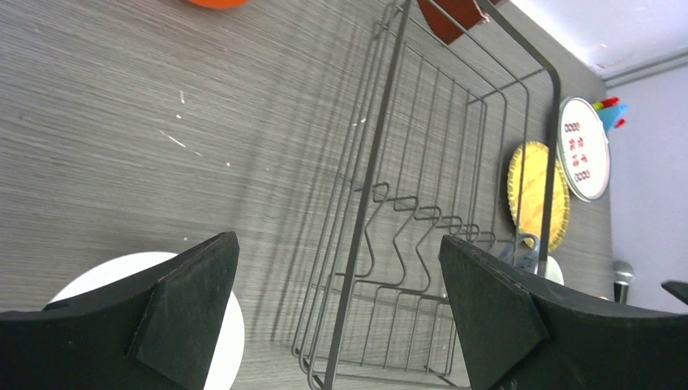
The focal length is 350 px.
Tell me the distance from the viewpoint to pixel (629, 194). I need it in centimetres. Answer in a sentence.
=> Pixel (629, 194) sits 76.3 cm from the camera.
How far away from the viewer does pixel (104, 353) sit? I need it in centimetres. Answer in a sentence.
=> Relative to the camera, pixel (104, 353) sits at a depth of 6.6 cm.
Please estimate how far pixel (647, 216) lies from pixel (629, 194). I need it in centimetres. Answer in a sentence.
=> The segment joining pixel (647, 216) and pixel (629, 194) has a length of 5.8 cm.
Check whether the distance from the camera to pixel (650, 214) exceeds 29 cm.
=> Yes.
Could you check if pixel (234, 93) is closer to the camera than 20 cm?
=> No.
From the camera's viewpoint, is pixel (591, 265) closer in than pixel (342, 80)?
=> No.
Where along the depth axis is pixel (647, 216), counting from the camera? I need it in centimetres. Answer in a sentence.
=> Pixel (647, 216) lies at roughly 73.0 cm from the camera.
